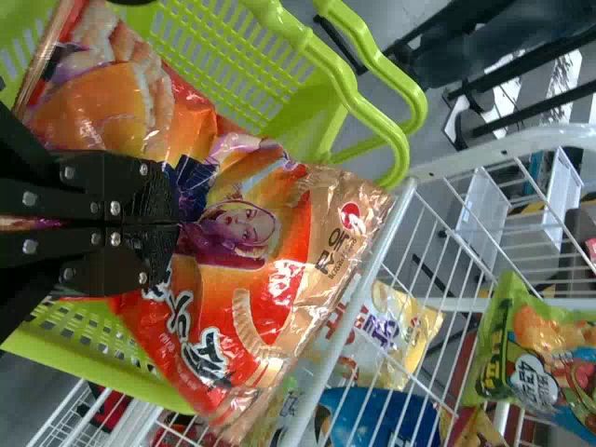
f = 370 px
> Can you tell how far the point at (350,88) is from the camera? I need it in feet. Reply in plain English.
0.5 feet.
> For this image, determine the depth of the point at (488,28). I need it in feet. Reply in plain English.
Its depth is about 4.6 feet.
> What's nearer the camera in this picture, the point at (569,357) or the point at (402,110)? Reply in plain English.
That's the point at (569,357).
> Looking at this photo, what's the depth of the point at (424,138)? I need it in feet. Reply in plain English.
Maybe 6.8 feet.
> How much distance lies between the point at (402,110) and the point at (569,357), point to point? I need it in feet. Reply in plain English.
They're about 5.6 feet apart.
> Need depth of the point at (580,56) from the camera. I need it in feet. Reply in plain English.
About 11.7 feet from the camera.
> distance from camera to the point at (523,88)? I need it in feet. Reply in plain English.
Somewhere near 9.5 feet.
